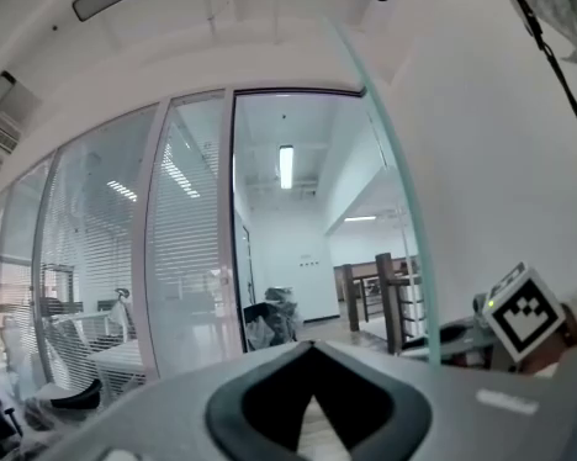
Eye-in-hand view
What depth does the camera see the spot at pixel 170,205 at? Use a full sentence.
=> The range from the camera to the spot at pixel 170,205 is 79.9 cm.
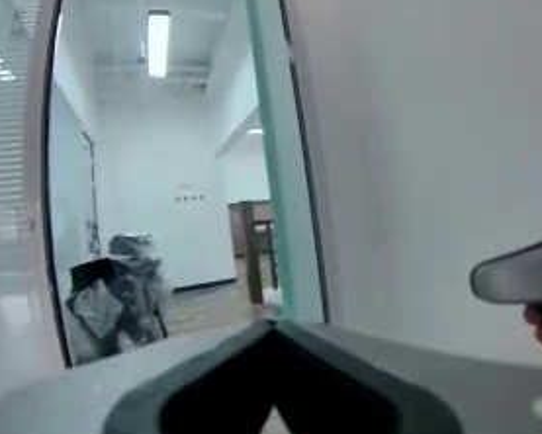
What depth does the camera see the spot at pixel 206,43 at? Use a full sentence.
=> The range from the camera to the spot at pixel 206,43 is 337.4 cm.
